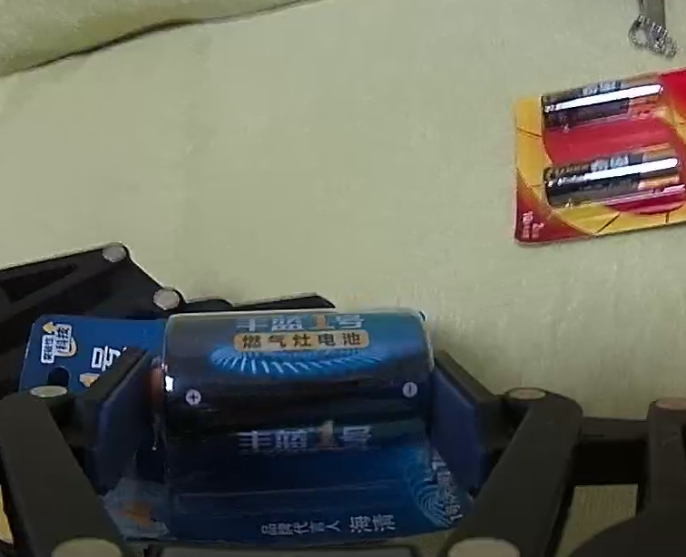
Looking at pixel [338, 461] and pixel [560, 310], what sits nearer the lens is pixel [338, 461].
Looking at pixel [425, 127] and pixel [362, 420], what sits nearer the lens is pixel [362, 420].
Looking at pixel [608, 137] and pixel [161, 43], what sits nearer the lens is pixel [608, 137].
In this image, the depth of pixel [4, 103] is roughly 559 mm.
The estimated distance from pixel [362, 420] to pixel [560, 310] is 104 mm.
